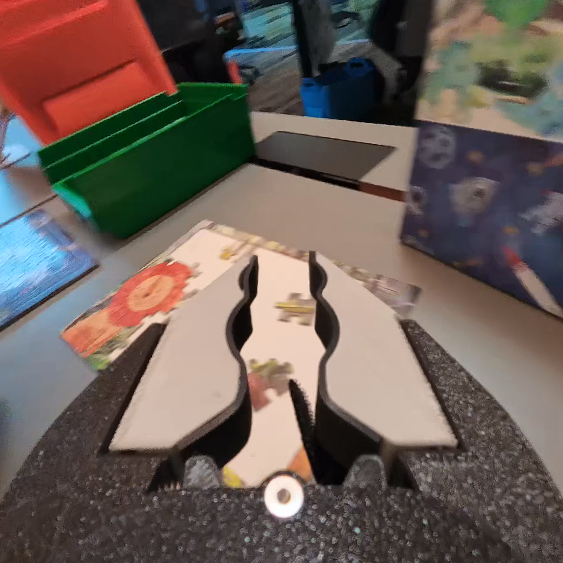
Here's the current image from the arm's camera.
**Work out how far the puzzle board near (280,279) is from the camera's viewpoint.**
0.328 m or so.

**How far back from the lens is the green bin near (152,174)?**
It's 0.448 m away.

**Report the depth value at the point at (325,86).**
Roughly 2.019 m from the viewpoint.

**Need the closer of the point at (223,262) and the point at (161,142) to the camera.**
Going with the point at (223,262).

**How far is the point at (24,59) from me, looking through this camera?**
Approximately 0.544 m.

**Depth reading at the point at (476,369)?**
It's 0.216 m away.

**distance camera the point at (114,268)**
About 0.419 m.

